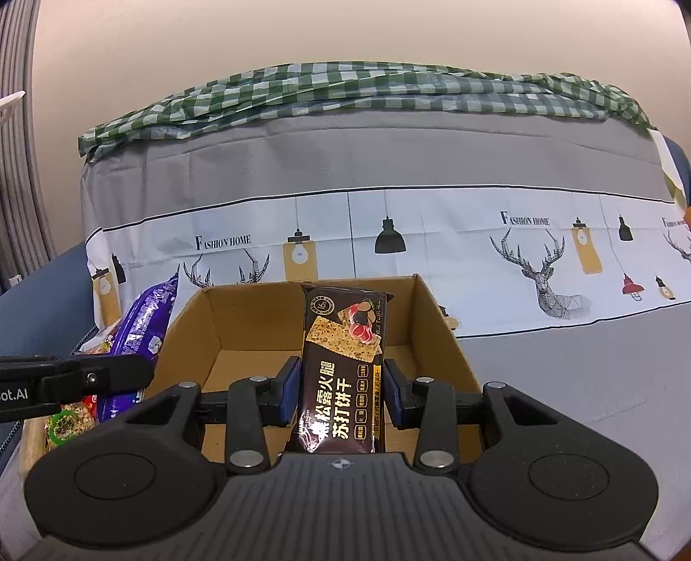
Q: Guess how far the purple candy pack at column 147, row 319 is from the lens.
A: It's roughly 6.2 inches from the lens.
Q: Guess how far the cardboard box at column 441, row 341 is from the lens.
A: It's roughly 12.1 inches from the lens.
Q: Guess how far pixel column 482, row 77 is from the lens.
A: It's roughly 22.3 inches from the lens.
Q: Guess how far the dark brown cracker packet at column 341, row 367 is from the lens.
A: It's roughly 5.4 inches from the lens.
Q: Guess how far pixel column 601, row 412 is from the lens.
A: It's roughly 11.4 inches from the lens.
